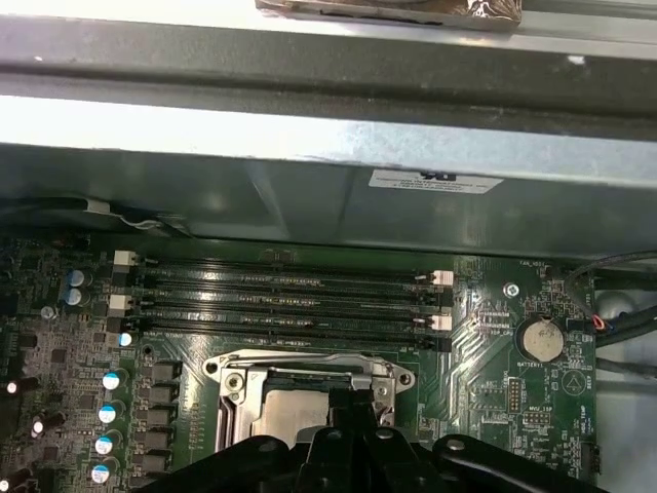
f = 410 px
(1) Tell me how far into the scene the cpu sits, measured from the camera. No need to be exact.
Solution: Depth: 19 cm.
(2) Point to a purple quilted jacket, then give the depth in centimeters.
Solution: This photo doesn't show any purple quilted jacket.
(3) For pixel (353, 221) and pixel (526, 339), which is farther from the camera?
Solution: Pixel (526, 339), it's more distant.
